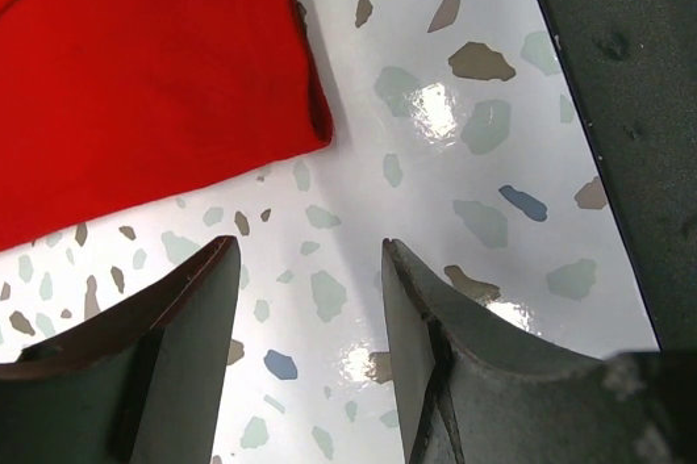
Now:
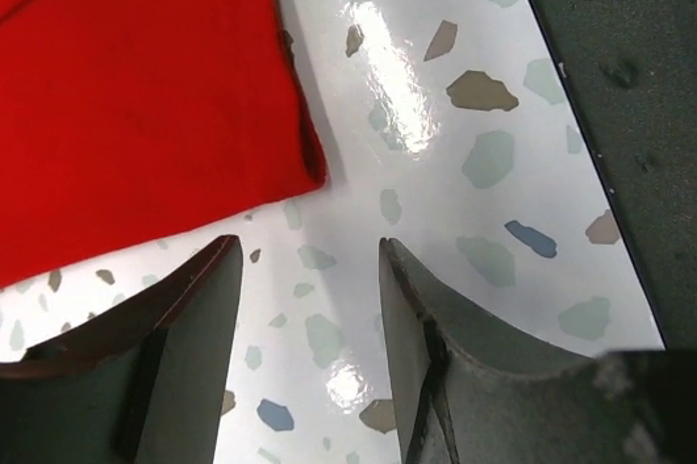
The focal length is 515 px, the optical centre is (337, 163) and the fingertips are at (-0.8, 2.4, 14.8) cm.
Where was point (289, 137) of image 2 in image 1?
[299, 103]
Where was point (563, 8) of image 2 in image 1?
out of view
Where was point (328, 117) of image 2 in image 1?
[336, 84]
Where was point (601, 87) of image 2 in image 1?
[594, 59]
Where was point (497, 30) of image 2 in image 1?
[498, 4]
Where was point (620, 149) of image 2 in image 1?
[609, 118]
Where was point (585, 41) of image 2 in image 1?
[580, 14]
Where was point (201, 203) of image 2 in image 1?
[215, 162]
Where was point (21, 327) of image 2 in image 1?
[50, 279]
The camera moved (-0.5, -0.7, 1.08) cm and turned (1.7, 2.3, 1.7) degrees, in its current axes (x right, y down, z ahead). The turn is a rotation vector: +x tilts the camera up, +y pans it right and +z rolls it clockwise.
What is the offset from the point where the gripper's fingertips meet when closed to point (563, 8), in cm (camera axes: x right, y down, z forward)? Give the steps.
In image 1: out of view, so can't triangulate
Depth by eye ≈ 14.1 cm
Right of the camera = (x - centre x) × depth / focal length = (563 - 337) × 14.1 / 515 = 6.2 cm
Down from the camera = (y - centre y) × depth / focal length = (8 - 163) × 14.1 / 515 = -4.2 cm
Offset = (right, down, depth) - fingertips = (6.2, -4.2, 14.1) - (-0.8, 2.4, 14.8) = (7.0, -6.6, -0.7) cm
If I closed now, would that point be between the fingertips? no
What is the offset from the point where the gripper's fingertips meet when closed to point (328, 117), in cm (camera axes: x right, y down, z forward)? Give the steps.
In image 1: (336, 84)
Lens distortion: small
With the camera's turn undone = (336, 84) rotated by (-1.7, -2.3, -1.7) degrees = (313, 100)
Disparity in y = 100 - 117 = -17 px
Pixels from centre = 100 - 163 = -63 px
Depth = (focal length × move down - pixels from centre × move ahead) / disparity = (515 × (-0.7) - (-63) × 1.08) / (-17) = (-360.5 - (-68.04)) / (-17) = -292.46 / (-17) = 17.2 cm
Right of the camera = (x - centre x) × depth / focal length = (328 - 337) × 17.2 / 515 = -0.3 cm
Down from the camera = (y - centre y) × depth / focal length = (117 - 163) × 17.2 / 515 = -1.5 cm
Offset = (right, down, depth) - fingertips = (-0.3, -1.5, 17.2) - (-0.8, 2.4, 14.8) = (0.5, -3.9, 2.4) cm
If I closed now, would that point be between the fingertips? no
